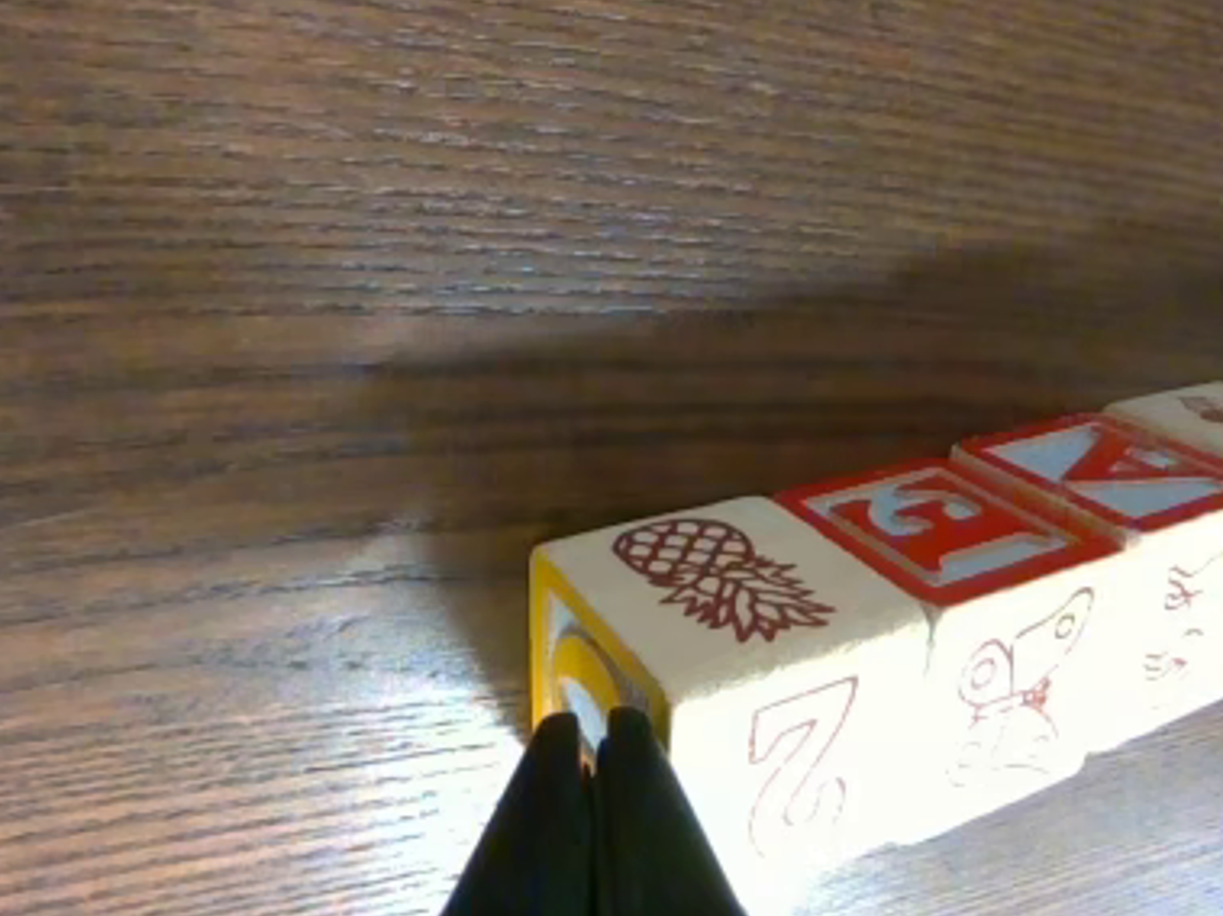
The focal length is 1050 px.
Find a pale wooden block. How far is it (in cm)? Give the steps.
Pixel: (1192, 507)
Endpoints: (1090, 414), (1222, 697)
Apparent span = √((1222 − 1090)² + (697 − 414)²) = 312 px
Real span ≈ 3.9 cm
Distance from the camera = focal length × real span ÷ apparent span = 1050 × 3.9 ÷ 312 = 13.1 cm
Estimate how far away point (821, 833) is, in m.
0.104
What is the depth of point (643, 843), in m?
0.068
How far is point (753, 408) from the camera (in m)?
0.124
